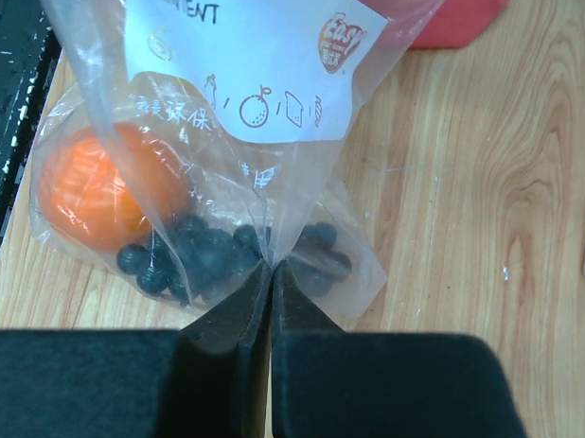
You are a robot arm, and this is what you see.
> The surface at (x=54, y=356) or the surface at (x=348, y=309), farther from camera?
The surface at (x=348, y=309)
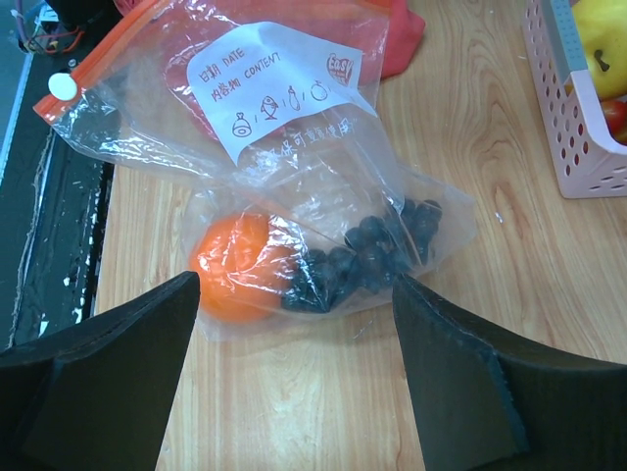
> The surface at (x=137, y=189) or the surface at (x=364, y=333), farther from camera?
The surface at (x=137, y=189)
